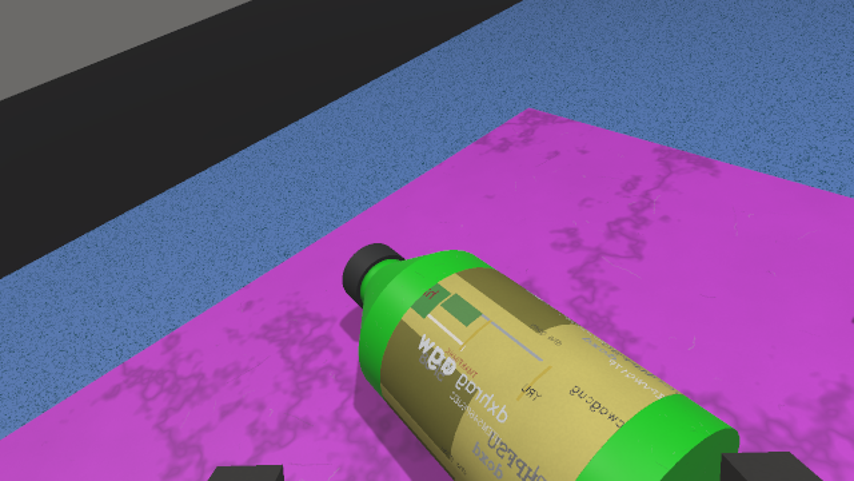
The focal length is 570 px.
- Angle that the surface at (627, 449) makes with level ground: 7 deg
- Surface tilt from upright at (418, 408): 23 deg
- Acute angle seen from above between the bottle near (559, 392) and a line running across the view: 54 deg
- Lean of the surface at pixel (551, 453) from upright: 58 deg
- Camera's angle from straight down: 53 deg
